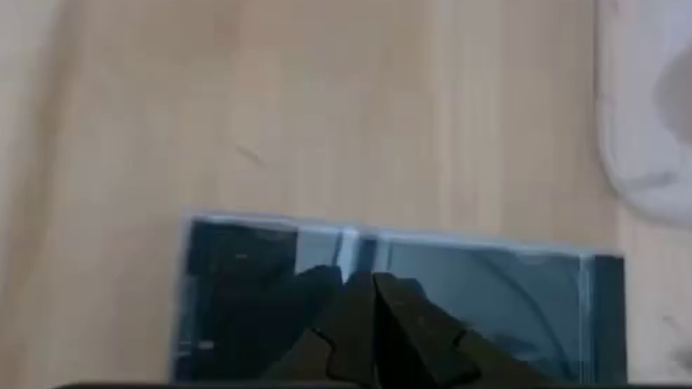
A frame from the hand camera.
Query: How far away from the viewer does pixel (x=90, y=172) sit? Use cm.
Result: 12.6 cm.
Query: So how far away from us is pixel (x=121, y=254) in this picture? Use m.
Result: 0.124 m.
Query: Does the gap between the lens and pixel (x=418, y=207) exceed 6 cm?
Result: Yes.
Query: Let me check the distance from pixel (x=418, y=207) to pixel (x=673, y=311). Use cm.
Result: 10.1 cm.
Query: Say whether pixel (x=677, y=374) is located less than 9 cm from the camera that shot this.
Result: No.
